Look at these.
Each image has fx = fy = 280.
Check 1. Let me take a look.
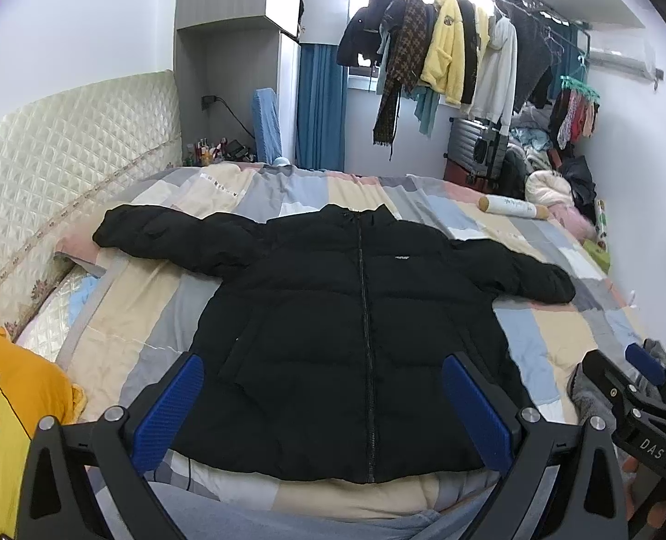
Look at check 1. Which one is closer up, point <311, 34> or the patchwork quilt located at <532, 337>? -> the patchwork quilt located at <532, 337>
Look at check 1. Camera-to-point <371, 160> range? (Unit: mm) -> 2398 mm
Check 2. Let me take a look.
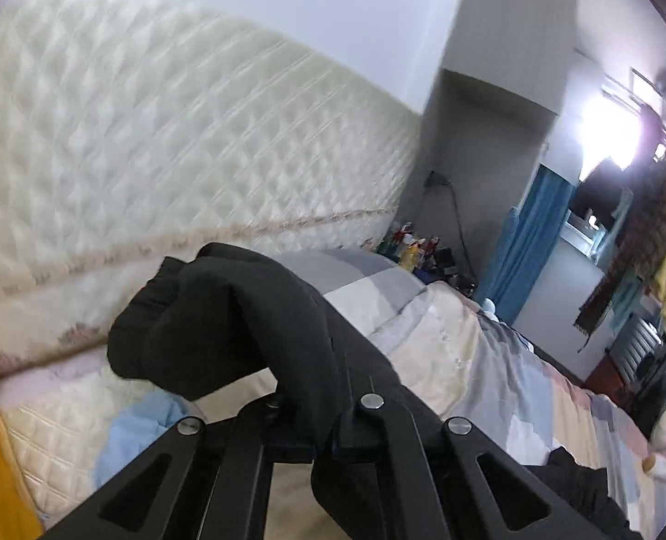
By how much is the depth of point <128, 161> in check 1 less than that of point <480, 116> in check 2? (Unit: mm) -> 237 mm
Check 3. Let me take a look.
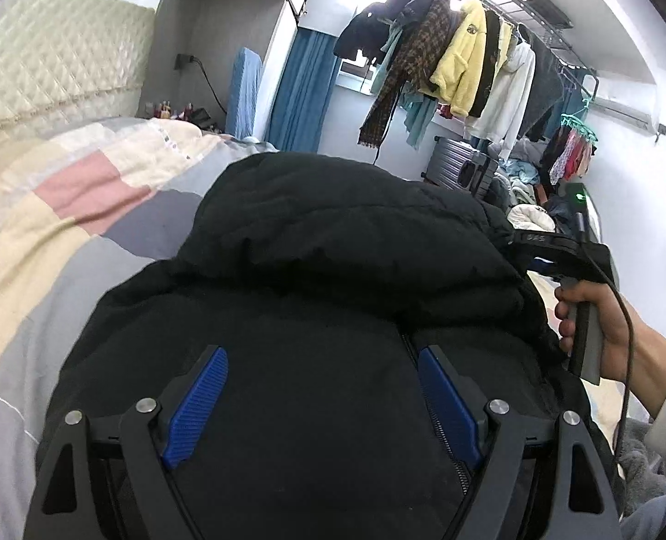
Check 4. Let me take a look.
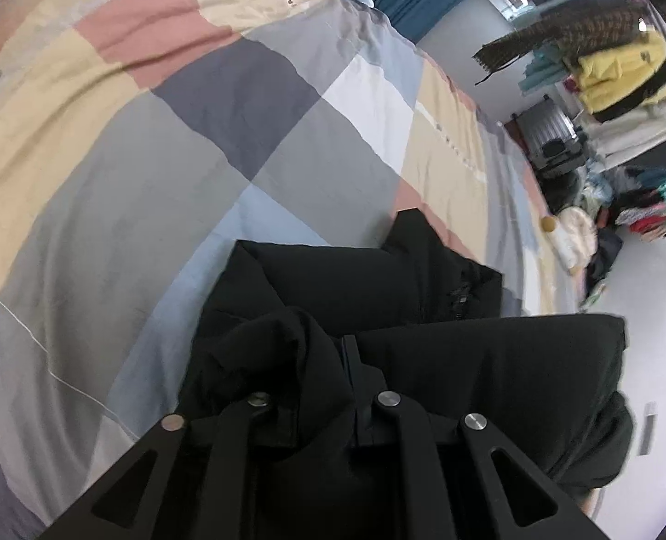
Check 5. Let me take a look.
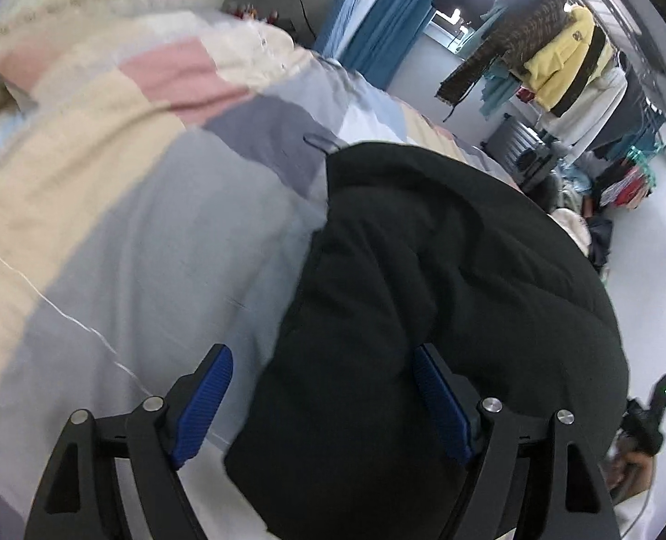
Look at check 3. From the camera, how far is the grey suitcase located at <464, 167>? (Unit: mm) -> 1743 mm
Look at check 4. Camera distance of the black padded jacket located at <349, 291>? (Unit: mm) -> 227 mm
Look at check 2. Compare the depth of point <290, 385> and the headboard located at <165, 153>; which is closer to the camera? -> point <290, 385>
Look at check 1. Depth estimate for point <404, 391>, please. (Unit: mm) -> 352 mm
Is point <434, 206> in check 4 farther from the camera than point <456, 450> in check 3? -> yes
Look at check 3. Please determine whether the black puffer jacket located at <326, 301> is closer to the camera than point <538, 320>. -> yes
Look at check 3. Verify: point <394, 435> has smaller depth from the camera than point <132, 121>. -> yes
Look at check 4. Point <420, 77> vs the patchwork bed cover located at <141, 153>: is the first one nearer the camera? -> no
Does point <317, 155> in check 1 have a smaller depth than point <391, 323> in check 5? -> no
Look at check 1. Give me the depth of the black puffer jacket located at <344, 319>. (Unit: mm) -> 463 mm
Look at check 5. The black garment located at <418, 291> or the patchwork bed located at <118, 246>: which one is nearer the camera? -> the black garment
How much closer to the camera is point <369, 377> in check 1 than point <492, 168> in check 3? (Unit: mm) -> 1344 mm
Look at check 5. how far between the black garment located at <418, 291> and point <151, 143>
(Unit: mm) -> 278 mm
